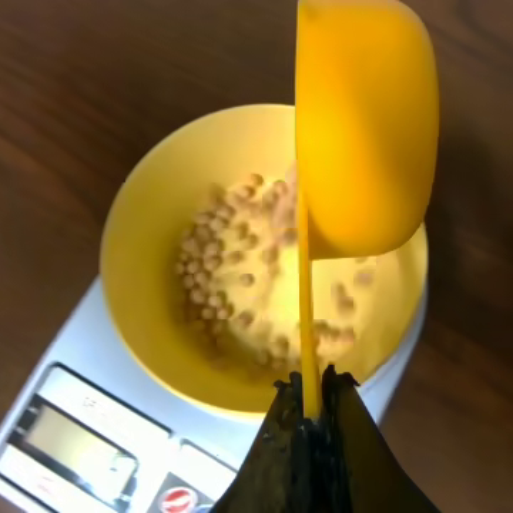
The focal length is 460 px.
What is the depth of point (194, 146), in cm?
18.7
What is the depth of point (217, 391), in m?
0.165
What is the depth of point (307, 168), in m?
0.098
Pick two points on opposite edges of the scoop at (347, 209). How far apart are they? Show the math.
Real size ≈ 3.0 cm
Edges: (298, 209), (425, 209)
Apparent size = 425 - 298 = 127 px
